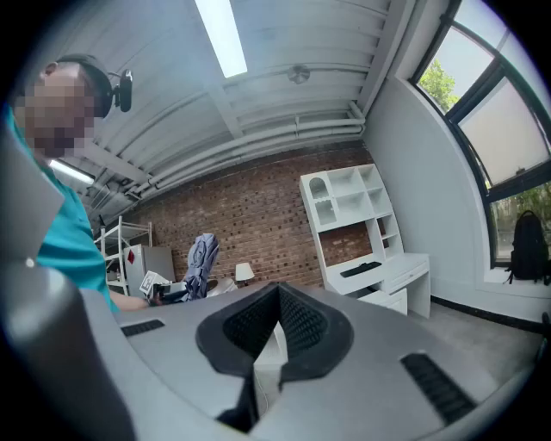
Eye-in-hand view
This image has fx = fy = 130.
From the viewpoint of this photo, the umbrella at (201, 257) is 0.31 m away.
In camera coordinates, the point at (385, 137) has a depth of 1.28 m.
As the crow flies, the point at (385, 137) to the umbrella at (201, 257) is 2.27 m.
